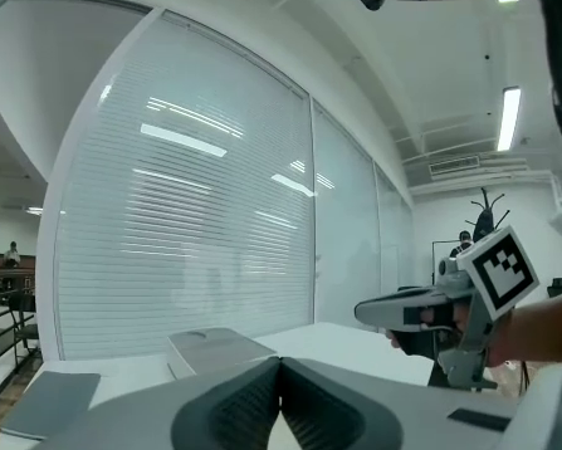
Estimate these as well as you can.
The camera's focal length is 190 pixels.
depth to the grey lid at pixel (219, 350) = 35.8 centimetres
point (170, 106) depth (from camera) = 62.8 centimetres
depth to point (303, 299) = 90.3 centimetres
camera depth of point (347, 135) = 165.7 centimetres
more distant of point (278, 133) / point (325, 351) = point (278, 133)
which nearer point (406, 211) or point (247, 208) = point (247, 208)
